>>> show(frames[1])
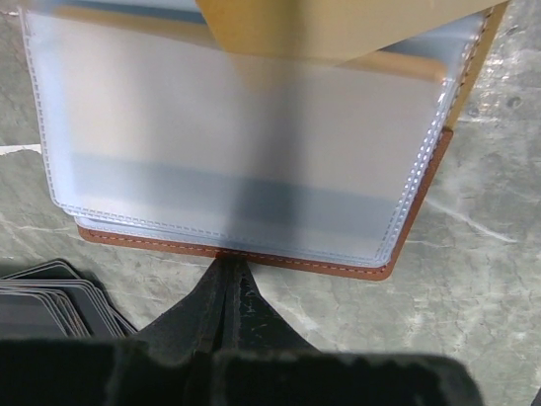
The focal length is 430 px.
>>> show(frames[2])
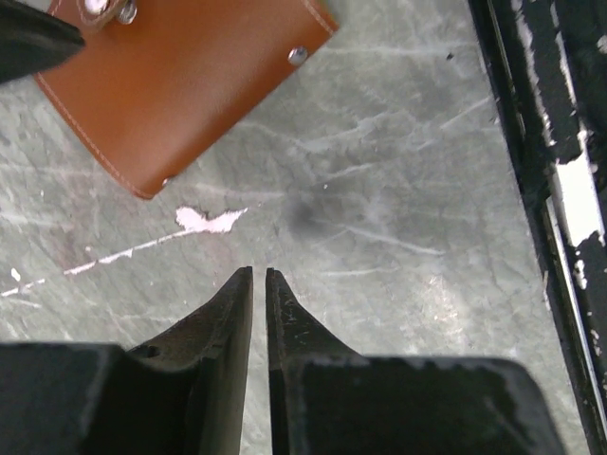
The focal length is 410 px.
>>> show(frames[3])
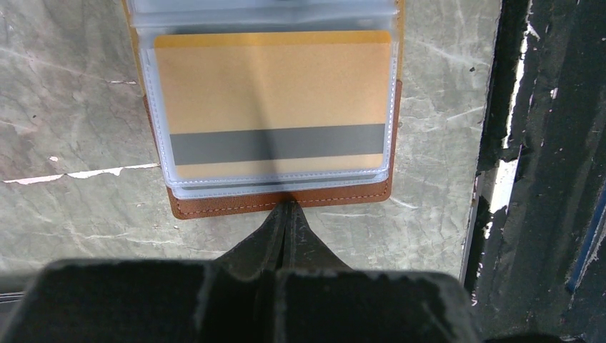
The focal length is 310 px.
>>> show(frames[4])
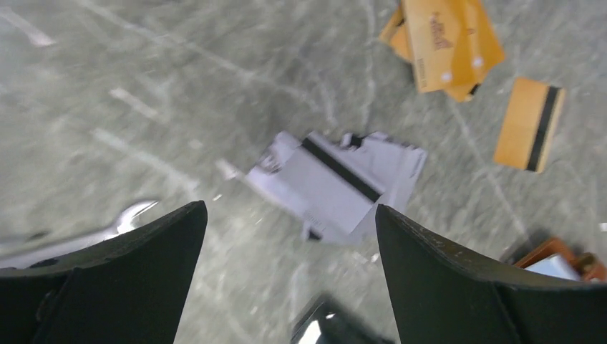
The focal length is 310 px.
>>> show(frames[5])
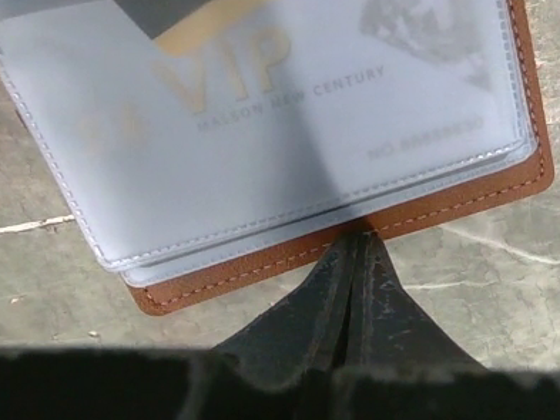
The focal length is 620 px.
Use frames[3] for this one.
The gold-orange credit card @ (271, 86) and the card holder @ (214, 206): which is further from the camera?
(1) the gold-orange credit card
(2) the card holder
(2)
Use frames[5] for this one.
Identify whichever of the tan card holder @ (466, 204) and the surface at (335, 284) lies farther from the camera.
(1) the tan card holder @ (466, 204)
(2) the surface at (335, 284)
(1)
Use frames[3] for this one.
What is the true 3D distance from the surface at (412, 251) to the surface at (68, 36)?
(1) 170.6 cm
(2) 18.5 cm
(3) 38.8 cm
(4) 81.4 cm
(2)
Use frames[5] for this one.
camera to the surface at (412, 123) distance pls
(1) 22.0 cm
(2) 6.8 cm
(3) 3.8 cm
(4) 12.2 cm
(4)
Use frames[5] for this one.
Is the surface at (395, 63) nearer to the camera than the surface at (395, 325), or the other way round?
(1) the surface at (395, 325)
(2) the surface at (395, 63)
(1)
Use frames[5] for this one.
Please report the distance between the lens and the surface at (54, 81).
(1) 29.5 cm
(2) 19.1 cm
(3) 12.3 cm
(3)
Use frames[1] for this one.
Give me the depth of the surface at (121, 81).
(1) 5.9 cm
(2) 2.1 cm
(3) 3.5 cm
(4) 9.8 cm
(4)
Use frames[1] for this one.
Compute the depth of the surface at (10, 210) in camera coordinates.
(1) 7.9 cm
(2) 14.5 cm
(2)
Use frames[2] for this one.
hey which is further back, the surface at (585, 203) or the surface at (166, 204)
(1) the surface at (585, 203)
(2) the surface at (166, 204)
(2)
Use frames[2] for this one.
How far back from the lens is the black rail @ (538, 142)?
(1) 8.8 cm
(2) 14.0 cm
(2)
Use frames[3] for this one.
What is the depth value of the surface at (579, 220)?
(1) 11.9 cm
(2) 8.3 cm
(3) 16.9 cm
(3)
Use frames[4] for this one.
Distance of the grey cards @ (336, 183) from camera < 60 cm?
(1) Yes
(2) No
(1)
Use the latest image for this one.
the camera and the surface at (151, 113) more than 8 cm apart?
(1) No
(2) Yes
(2)
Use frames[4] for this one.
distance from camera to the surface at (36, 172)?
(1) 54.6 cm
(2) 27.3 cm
(2)
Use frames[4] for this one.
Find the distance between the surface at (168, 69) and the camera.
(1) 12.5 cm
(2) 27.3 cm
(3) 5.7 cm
(2)
